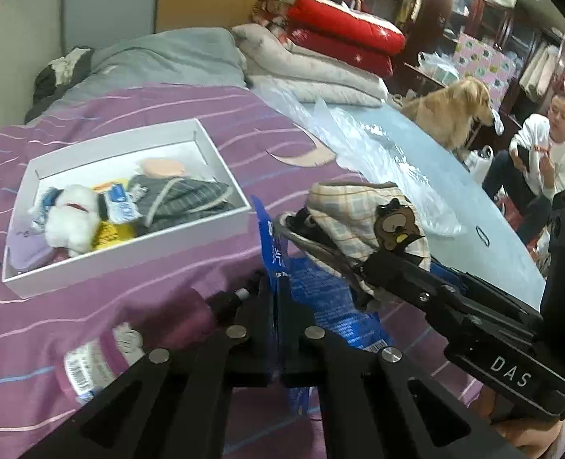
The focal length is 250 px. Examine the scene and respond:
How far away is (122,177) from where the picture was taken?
0.26 m

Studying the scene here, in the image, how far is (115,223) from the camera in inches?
6.61

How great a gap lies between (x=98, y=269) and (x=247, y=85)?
0.72 meters

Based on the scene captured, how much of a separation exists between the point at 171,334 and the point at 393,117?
108.7 centimetres

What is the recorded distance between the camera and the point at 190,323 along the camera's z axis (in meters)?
0.15

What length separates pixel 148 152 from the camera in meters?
0.30

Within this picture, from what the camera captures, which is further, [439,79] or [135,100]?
[439,79]

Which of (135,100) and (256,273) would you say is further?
(135,100)

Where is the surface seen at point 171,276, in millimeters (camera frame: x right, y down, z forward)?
(-94, 41, 192)

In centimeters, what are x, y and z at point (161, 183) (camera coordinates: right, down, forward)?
(-11.0, -4.1, 20.4)

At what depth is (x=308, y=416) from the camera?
0.14m

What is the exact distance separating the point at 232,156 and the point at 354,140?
379 millimetres

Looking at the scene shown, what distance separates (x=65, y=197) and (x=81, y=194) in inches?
0.70

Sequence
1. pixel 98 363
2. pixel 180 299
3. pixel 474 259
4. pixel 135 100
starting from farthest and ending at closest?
pixel 474 259
pixel 135 100
pixel 180 299
pixel 98 363

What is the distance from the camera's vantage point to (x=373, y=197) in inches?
5.06

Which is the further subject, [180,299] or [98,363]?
[180,299]

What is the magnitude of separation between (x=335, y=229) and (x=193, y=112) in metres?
0.33

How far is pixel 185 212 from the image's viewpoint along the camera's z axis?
0.20 metres

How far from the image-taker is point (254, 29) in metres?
0.64

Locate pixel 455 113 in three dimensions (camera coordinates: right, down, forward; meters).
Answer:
(0.809, -0.525, 0.839)

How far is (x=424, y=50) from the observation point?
1.91 meters

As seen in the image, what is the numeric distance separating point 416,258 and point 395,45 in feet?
2.95

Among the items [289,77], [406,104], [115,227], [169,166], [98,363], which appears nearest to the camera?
[98,363]
